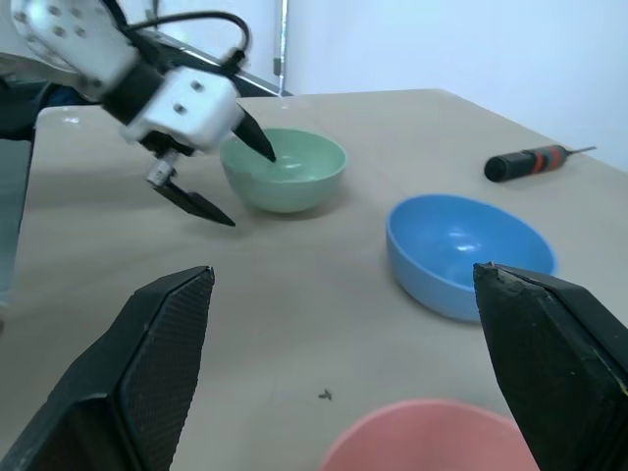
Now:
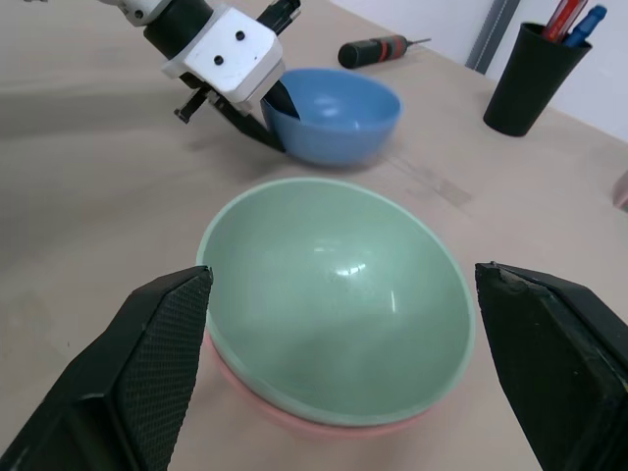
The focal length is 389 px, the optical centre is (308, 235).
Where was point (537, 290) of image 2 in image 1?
on the gripper
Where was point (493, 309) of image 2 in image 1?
on the gripper
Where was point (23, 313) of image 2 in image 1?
hidden
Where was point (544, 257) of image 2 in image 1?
out of view
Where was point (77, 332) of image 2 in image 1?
out of view
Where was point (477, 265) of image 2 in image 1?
on the gripper
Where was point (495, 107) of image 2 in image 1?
out of view
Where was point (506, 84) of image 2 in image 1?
out of view
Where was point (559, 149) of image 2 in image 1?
out of view
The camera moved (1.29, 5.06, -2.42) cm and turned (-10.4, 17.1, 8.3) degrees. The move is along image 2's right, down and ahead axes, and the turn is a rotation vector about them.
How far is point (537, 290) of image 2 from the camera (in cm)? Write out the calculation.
Match in image 1: it moves with the camera, so can't triangulate
Depth by eye ≈ 7.4 cm
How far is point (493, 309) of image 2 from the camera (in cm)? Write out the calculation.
Match in image 1: it moves with the camera, so can't triangulate
Depth by eye ≈ 9.1 cm
